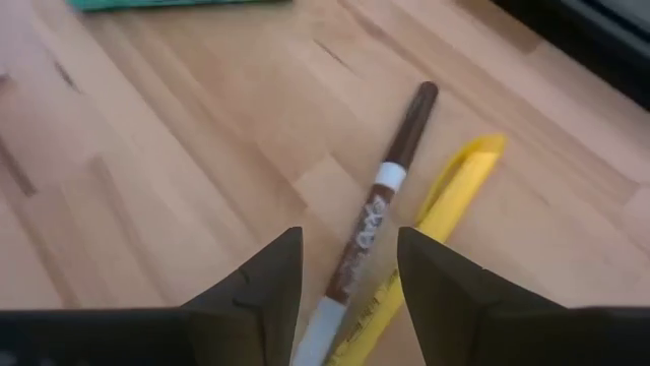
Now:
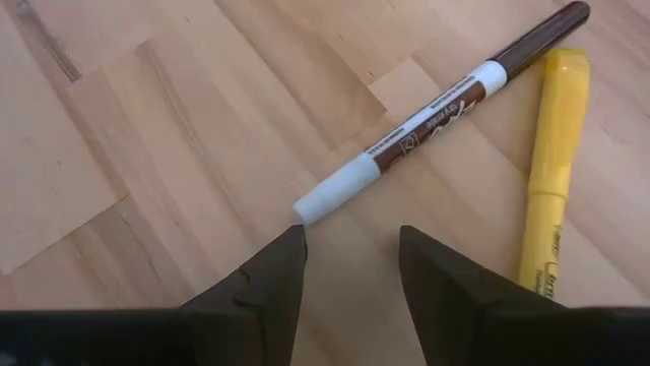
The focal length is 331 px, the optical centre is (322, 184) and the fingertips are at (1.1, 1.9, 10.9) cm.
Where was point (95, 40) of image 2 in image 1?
[52, 159]
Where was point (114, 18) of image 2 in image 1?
[69, 140]
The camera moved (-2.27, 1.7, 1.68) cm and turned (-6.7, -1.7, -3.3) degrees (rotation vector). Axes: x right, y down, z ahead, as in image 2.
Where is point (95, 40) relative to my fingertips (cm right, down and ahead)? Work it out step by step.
Same point in image 1: (52, 159)
Lens distortion: small
Without the rotation = (52, 159) rotated by (6.7, 1.7, 3.3) degrees = (66, 105)
Shift in y = 105 - 40 = 65 px
Pixels from centre = 105 - 184 = -79 px
Depth = (focal length × move down - pixels from centre × move ahead) / shift = (331 × 1.7 - (-79) × 1.68) / 65 = (562.7 - (-132.72)) / 65 = 695.42 / 65 = 10.7 cm
Right of the camera = (x - centre x) × depth / focal length = (95 - 322) × 10.7 / 331 = -7.3 cm
Down from the camera = (y - centre y) × depth / focal length = (40 - 184) × 10.7 / 331 = -4.7 cm
From the fingertips = (right, down, depth) - fingertips = (-7.3, -4.7, 10.7) - (1.1, 1.9, 10.9) = (-8.4, -6.6, -0.2) cm
Would closing now pinch that exact spot? no
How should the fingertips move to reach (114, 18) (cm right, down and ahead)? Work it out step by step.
Same point in image 1: (69, 140)
Lens distortion: small
Without the rotation = (69, 140) rotated by (6.7, 1.7, 3.3) degrees = (82, 87)
Shift in y = 87 - 18 = 69 px
Pixels from centre = 87 - 184 = -97 px
Depth = (focal length × move down - pixels from centre × move ahead) / shift = (331 × 1.7 - (-97) × 1.68) / 69 = (562.7 - (-162.96)) / 69 = 725.66 / 69 = 10.5 cm
Right of the camera = (x - centre x) × depth / focal length = (114 - 322) × 10.5 / 331 = -6.6 cm
Down from the camera = (y - centre y) × depth / focal length = (18 - 184) × 10.5 / 331 = -5.3 cm
From the fingertips = (right, down, depth) - fingertips = (-6.6, -5.3, 10.5) - (1.1, 1.9, 10.9) = (-7.7, -7.2, -0.4) cm
Would closing now pinch that exact spot? no
